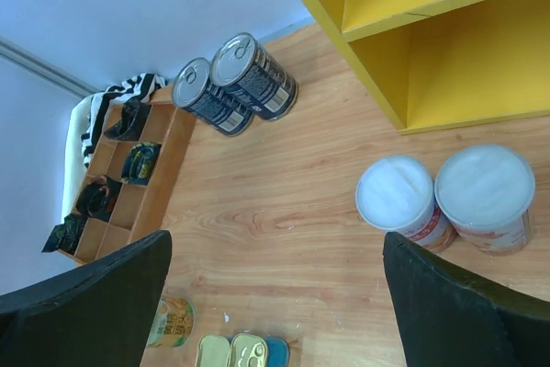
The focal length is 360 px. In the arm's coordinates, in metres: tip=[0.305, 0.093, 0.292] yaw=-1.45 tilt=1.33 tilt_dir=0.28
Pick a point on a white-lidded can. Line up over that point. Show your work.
White-lidded can: pixel (484, 185)
Going straight down, the gripper lands at: (431, 307)
Gap right in the picture ~ 0.075 m
Gap up in the picture ~ 0.068 m
Picture right, in the arm's axes = (cos(yaw), sin(yaw)) = (cos(-1.45), sin(-1.45)) = (0.121, -0.993)
Picture up, in the arm's axes = (-sin(yaw), cos(yaw)) = (0.993, 0.121)
Move = gap right * picture right + gap up * picture up = 0.075 * (0.121, -0.993) + 0.068 * (0.993, 0.121) = (0.077, -0.066) m
Target = tip + move = (0.305, 0.093) + (0.077, -0.066) = (0.382, 0.027) m
Length of the move = sqrt(0.077**2 + (-0.066)**2) = 0.101 m
Lined up before moving (within 0.02 m)? 0.101 >= 0.02, so no
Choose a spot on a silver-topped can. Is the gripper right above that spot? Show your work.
Silver-topped can: pixel (248, 73)
Going straight down, the gripper lands at: (431, 307)
Gap right in the picture ~ -0.170 m
Gap up in the picture ~ 0.306 m
Picture right, in the arm's axes = (cos(yaw), sin(yaw)) = (cos(-1.45), sin(-1.45)) = (0.121, -0.993)
Picture up, in the arm's axes = (-sin(yaw), cos(yaw)) = (0.993, 0.121)
Move = gap right * picture right + gap up * picture up = -0.170 * (0.121, -0.993) + 0.306 * (0.993, 0.121) = (0.283, 0.206) m
Target = tip + move = (0.305, 0.093) + (0.283, 0.206) = (0.588, 0.299) m
Length of the move = sqrt(0.283**2 + 0.206**2) = 0.350 m
Lined up (within 0.02 m)? 0.350 >= 0.02, so no
